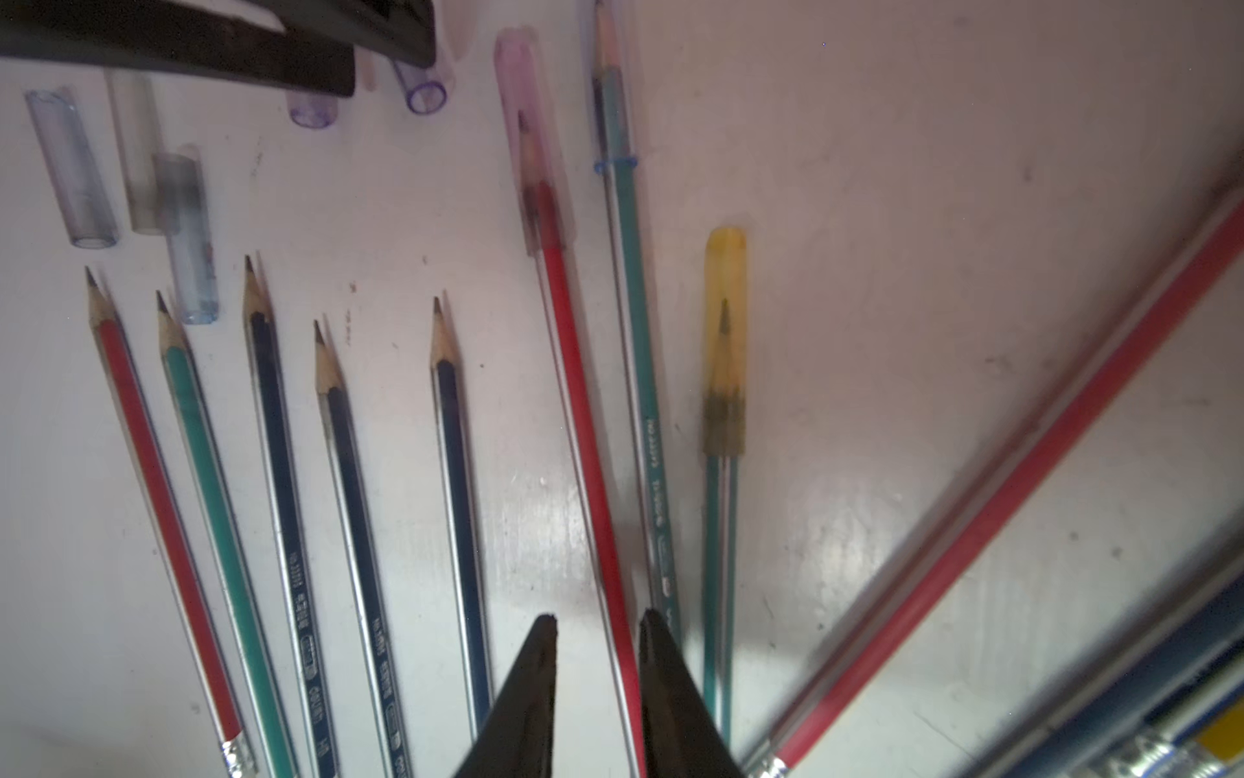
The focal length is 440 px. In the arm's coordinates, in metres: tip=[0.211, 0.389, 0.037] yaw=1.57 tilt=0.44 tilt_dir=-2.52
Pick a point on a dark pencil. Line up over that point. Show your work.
Dark pencil: at (334, 406)
Where the gripper would land: (626, 579)
Offset right in the picture ≈ -0.092 m
Offset up in the picture ≈ 0.041 m
Picture right, in the arm's axes = (cos(yaw), sin(yaw)) = (cos(1.57), sin(1.57)) = (0.001, 1.000)
Picture up, in the arm's axes = (-sin(yaw), cos(yaw)) = (-1.000, 0.001)
Move = offset right · picture right + offset up · picture up = -0.092 · (0.001, 1.000) + 0.041 · (-1.000, 0.001) = (-0.041, -0.092) m
Goal = tip + move = (0.211, 0.389) + (-0.041, -0.092) = (0.170, 0.297) m
Length of the move = √((-0.041)² + (-0.092)²) = 0.101 m
Lined up before moving (within 0.02 m)? 0.101 ≥ 0.02, so no
